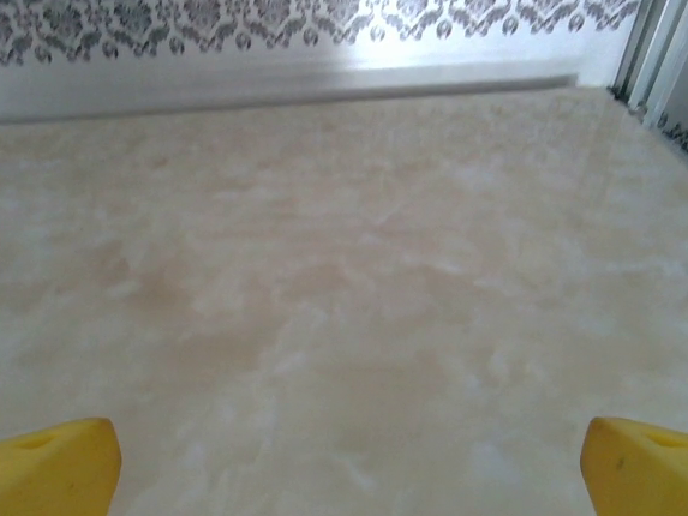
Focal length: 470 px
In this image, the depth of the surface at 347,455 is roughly 18.2 cm.
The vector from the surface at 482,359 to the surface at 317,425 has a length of 7.9 cm.
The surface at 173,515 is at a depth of 16.9 cm.
